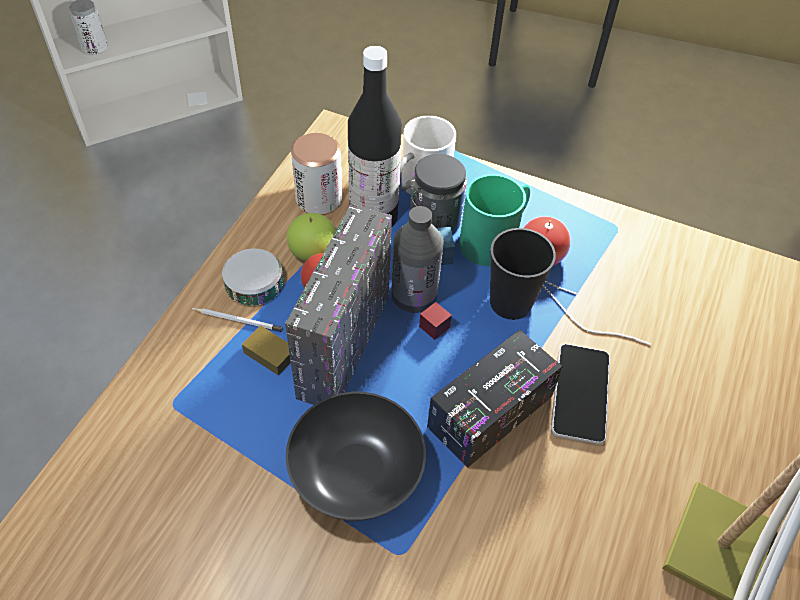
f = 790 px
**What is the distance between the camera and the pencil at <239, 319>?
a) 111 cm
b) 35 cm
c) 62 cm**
a)

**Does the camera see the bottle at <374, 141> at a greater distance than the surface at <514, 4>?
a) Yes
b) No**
b)

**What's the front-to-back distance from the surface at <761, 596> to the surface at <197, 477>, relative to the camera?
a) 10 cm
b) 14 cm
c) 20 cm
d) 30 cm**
d)

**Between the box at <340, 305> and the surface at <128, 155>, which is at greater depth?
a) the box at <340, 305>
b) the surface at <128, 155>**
b)

